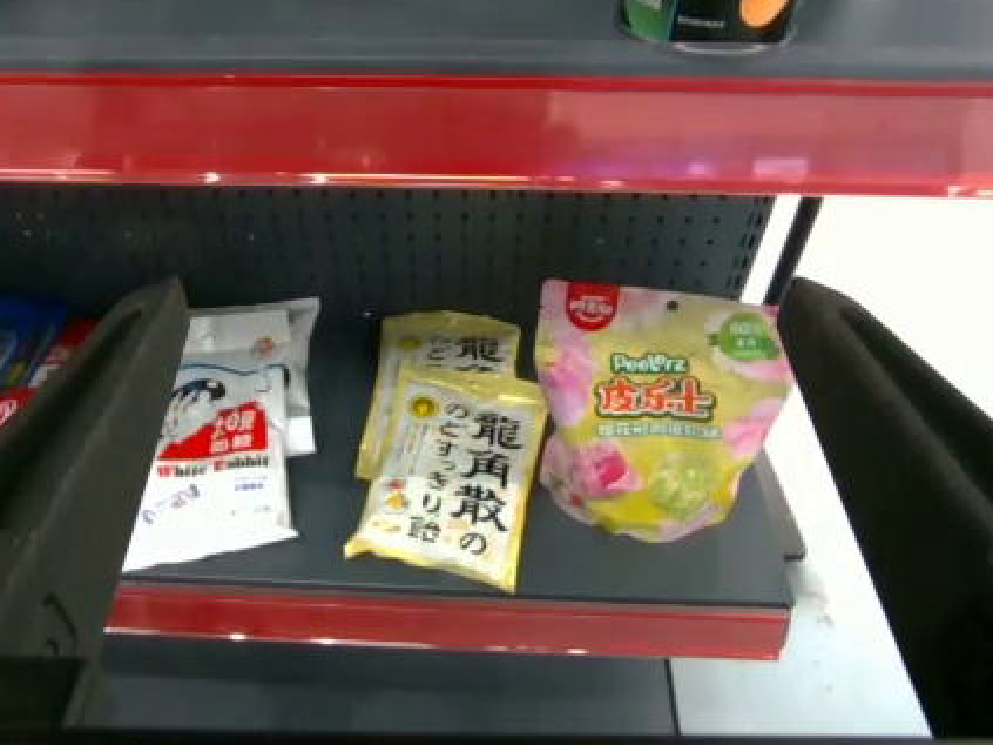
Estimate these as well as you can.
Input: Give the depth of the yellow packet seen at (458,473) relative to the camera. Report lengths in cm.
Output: approximately 62.4 centimetres
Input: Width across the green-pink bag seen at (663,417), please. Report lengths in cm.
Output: approximately 15.3 centimetres
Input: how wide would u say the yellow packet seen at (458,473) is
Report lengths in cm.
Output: approximately 12.2 centimetres
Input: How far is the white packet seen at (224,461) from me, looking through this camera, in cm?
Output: approximately 62.3 centimetres
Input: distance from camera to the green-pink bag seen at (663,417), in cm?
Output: approximately 54.5 centimetres
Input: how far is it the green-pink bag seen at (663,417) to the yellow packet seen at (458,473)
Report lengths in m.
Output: approximately 0.170 metres
